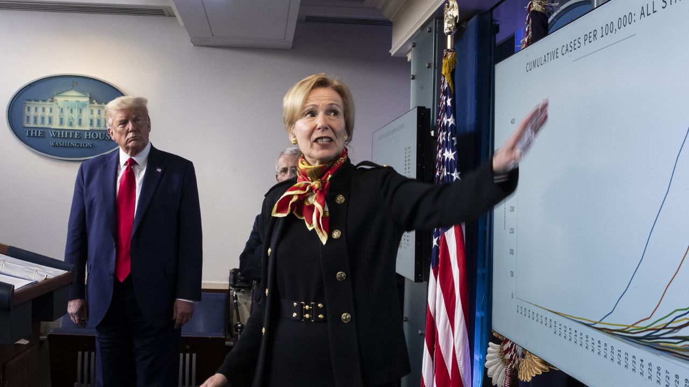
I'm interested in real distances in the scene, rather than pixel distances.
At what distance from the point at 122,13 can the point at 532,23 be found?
156 inches

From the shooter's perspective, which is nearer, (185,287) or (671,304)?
(671,304)

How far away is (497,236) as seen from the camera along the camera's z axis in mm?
1934

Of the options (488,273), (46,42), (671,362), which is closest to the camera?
(671,362)

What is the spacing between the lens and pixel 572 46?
4.77 ft

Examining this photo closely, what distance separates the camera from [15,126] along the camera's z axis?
457cm

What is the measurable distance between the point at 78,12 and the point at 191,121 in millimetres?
1322

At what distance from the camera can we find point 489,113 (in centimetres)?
252

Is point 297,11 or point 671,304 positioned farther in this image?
point 297,11

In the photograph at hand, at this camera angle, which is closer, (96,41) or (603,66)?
(603,66)

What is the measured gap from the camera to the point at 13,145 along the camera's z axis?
4.59 meters

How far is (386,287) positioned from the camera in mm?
1169

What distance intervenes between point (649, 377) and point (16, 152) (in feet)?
16.2

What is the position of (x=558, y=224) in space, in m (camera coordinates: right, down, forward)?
(0.60, 0.09, 1.51)

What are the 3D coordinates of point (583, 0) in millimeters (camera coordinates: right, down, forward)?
(798, -646, 1796)

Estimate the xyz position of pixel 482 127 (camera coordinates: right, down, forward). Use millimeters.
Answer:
(640, -308, 2496)

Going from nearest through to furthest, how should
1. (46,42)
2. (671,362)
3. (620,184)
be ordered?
(671,362)
(620,184)
(46,42)

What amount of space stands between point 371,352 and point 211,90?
4026mm

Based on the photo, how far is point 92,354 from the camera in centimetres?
368

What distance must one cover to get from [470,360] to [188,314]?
1266mm

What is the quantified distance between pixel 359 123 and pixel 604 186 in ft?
12.0

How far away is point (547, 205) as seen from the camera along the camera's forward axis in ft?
5.17

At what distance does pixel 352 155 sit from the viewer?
481cm
